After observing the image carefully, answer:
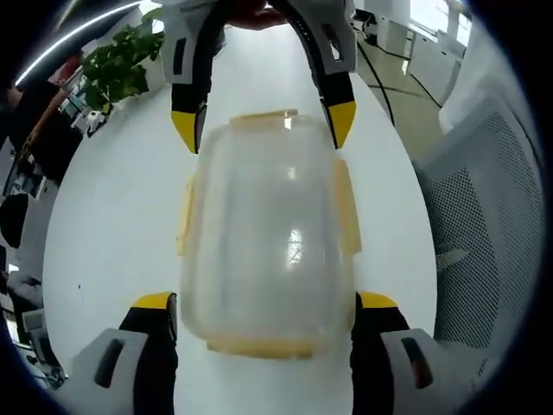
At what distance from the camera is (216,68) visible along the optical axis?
0.369m

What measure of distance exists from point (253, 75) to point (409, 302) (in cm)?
45.3

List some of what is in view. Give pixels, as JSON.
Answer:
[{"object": "white desk", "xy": [112, 216]}]

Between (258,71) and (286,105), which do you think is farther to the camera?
(258,71)

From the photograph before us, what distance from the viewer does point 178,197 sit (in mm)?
219

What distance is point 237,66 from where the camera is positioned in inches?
13.76

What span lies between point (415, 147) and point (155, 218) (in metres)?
1.667

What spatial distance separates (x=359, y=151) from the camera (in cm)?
20.0

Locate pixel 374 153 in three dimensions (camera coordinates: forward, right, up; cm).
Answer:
(19.6, 12.7, 7.0)

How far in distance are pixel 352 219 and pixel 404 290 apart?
9.6cm

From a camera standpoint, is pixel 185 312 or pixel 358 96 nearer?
pixel 185 312

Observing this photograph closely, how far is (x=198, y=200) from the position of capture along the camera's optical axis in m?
0.212

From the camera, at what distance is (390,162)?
0.189 meters

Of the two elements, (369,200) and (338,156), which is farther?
(338,156)

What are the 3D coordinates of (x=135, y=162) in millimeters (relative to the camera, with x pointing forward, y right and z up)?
(277, -271, 93)

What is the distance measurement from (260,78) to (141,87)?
36.2 centimetres

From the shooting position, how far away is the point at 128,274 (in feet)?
0.627

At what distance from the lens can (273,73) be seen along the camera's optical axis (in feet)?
0.992
